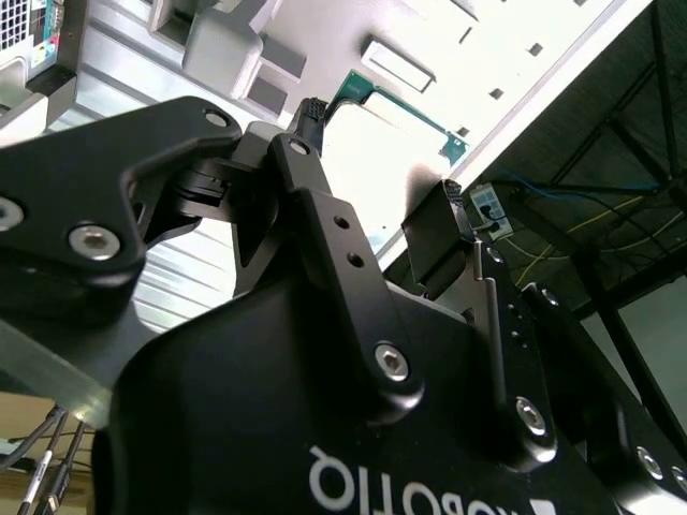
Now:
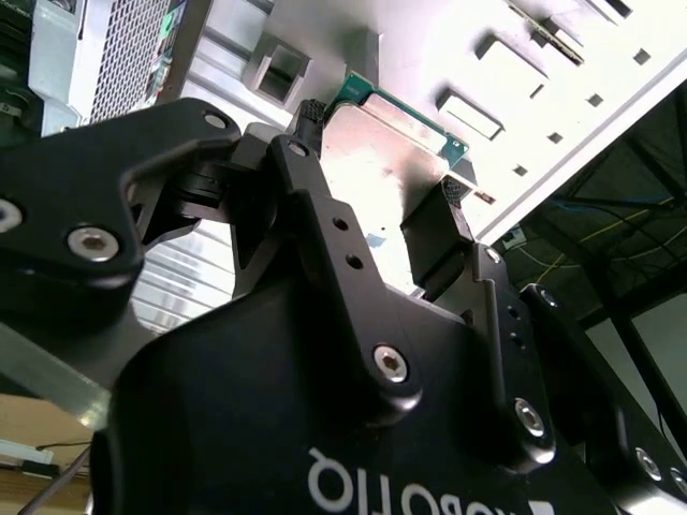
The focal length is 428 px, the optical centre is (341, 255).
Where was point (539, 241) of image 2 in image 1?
[526, 232]
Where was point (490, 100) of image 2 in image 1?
[420, 49]
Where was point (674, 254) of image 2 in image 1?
[663, 246]
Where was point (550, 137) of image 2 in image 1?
[490, 93]
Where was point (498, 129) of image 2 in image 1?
[430, 81]
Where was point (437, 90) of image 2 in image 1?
[361, 38]
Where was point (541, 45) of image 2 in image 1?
out of view
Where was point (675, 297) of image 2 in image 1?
[662, 287]
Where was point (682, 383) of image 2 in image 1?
[667, 375]
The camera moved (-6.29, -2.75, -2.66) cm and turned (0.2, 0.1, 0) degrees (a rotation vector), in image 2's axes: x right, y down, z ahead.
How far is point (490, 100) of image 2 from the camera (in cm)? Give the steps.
Same point in image 1: (420, 49)
Lens distortion: small
Without the rotation = (420, 49) rotated by (-0.2, -0.1, 0) degrees = (419, 51)
Shift in x = 419 - 490 = -71 px
Pixels from centre = 419 - 341 = 78 px
Depth = (focal length × move right - pixels from centre × move ahead) / shift = (428 × (-6.29) - 78 × (-2.66)) / (-71) = (-2692.12 - (-207.48)) / (-71) = -2484.64 / (-71) = 35.0 cm
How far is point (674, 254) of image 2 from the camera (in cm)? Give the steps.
Same point in image 1: (663, 246)
Lens distortion: too large to triangulate
Estimated depth ≈ 154.4 cm
